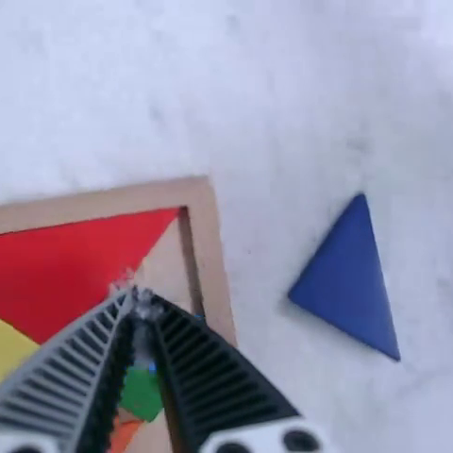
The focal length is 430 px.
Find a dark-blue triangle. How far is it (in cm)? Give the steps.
Pixel: (339, 287)
Endpoints: (289, 296), (382, 276)
Size in the image = √((382 − 289)² + (296 − 276)²) = 95 px
True size ≈ 3.3 cm
Depth = focal length × true size ÷ size in the image = 430 × 3.3 ÷ 95 = 14.9 cm
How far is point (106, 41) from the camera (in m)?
0.154
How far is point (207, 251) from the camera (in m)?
0.151
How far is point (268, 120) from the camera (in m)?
0.157
